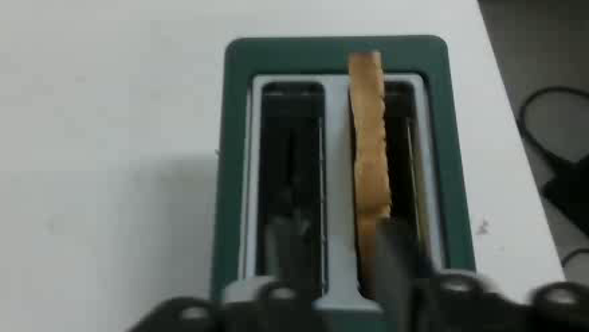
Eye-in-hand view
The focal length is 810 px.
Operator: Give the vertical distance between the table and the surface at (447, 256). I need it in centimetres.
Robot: Its height is 16.4 cm.
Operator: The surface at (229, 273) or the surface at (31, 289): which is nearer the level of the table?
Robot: It's the surface at (31, 289).
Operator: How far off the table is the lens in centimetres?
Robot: It's 51.4 cm up.
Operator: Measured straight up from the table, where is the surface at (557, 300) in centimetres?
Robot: Its height is 37.6 cm.
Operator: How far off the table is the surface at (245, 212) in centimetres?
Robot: It's 16.1 cm up.
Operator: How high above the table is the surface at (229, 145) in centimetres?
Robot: It's 16.1 cm up.
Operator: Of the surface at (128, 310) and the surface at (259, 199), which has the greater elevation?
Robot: It's the surface at (259, 199).
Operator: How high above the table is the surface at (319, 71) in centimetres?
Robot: It's 16.3 cm up.
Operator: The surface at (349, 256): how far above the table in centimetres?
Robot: Its height is 16.3 cm.
